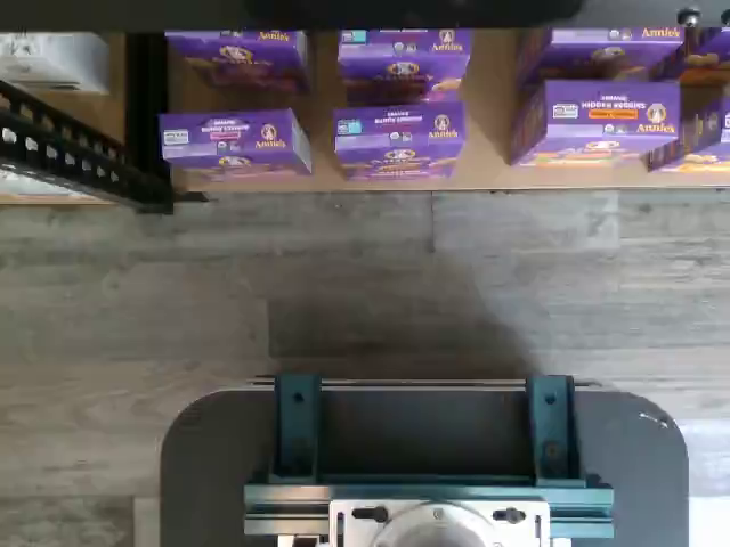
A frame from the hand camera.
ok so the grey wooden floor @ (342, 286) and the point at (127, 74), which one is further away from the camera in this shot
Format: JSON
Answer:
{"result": "grey wooden floor @ (342, 286)"}
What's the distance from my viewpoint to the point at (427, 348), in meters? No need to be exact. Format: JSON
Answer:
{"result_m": 1.01}
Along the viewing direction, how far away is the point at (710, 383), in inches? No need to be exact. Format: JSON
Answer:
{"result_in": 39}
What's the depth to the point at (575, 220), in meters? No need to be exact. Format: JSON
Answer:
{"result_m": 1.00}
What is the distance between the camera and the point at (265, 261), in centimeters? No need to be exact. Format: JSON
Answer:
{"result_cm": 102}
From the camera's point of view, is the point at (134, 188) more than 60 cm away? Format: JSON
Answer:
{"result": true}
